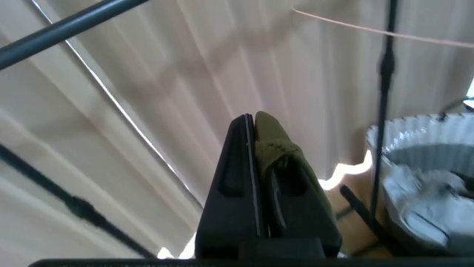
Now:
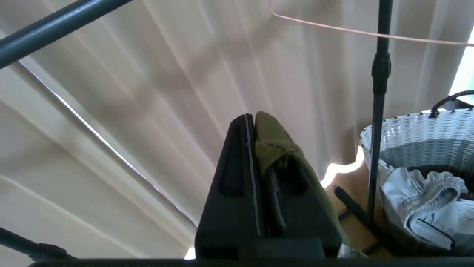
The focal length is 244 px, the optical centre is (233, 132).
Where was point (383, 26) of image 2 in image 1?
[391, 23]
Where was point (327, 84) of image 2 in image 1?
[340, 83]
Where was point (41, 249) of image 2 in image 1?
[74, 201]
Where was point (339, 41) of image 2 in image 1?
[355, 41]
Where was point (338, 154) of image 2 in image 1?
[347, 154]
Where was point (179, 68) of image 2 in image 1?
[200, 56]
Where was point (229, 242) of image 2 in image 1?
on the gripper
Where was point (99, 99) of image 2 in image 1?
[127, 78]
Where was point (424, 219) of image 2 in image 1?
[423, 215]
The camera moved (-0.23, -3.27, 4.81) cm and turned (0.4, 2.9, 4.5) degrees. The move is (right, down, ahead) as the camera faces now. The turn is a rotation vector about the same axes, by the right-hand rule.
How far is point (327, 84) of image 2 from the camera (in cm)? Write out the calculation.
Match in image 1: (340, 83)
Lens distortion: small
Without the rotation = (340, 83) rotated by (-0.4, -2.9, -4.5) degrees = (321, 78)
Parallax in x = 321 - 327 = -6 px, too small to triangulate
Depth ≈ 83.5 cm
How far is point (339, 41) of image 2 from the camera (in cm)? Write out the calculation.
Match in image 1: (355, 41)
Lens distortion: small
Without the rotation = (355, 41) rotated by (-0.4, -2.9, -4.5) degrees = (332, 36)
Parallax in x = 332 - 339 = -7 px, too small to triangulate
Depth ≈ 74.7 cm
